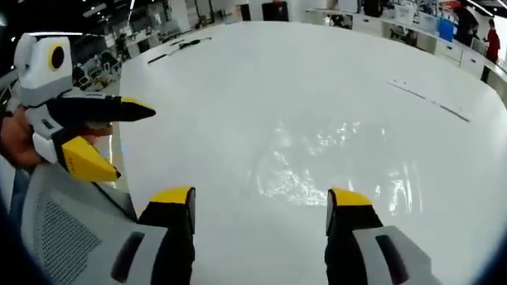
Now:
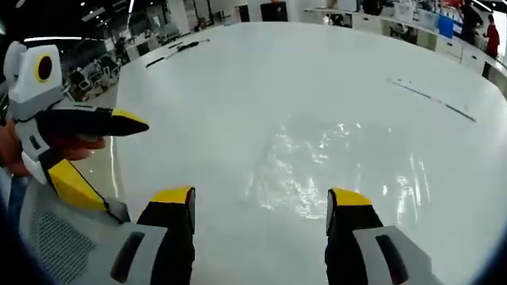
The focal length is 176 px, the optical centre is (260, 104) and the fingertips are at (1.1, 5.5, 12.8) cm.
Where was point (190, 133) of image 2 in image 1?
[191, 129]
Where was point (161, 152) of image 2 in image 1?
[163, 147]
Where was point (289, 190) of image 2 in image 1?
[288, 188]
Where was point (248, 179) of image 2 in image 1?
[246, 176]
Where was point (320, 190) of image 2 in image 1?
[316, 186]
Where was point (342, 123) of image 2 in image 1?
[340, 122]
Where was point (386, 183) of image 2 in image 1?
[380, 183]
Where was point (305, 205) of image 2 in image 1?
[303, 201]
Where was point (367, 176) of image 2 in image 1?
[361, 174]
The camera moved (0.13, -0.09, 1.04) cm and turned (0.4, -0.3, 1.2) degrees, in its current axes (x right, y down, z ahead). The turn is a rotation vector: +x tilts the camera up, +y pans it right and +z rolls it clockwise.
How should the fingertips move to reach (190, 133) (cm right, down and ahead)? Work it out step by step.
Match in image 1: (191, 129)
Lens distortion: small
Without the rotation = (191, 129) rotated by (-0.4, 0.3, -1.2) degrees = (193, 132)
Disparity in x = 193 - 190 = 3 px, too small to triangulate
Depth by eye ~ 30.5 cm
Right of the camera ~ -13.0 cm
Down from the camera ~ 5.4 cm
Offset = (right, down, depth) - fingertips = (-13.0, 5.4, 30.5) - (1.1, 5.5, 12.8) = (-14.1, -0.1, 17.7) cm
If I closed now, would that point be between the fingertips? no
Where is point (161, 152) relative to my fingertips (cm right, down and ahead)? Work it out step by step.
Match in image 1: (163, 147)
Lens distortion: too large to triangulate
Depth by eye ~ 26.8 cm
Right of the camera ~ -17.6 cm
Down from the camera ~ 8.6 cm
Offset = (right, down, depth) - fingertips = (-17.6, 8.6, 26.8) - (1.1, 5.5, 12.8) = (-18.7, 3.1, 14.0) cm
If I closed now, would that point be between the fingertips? no
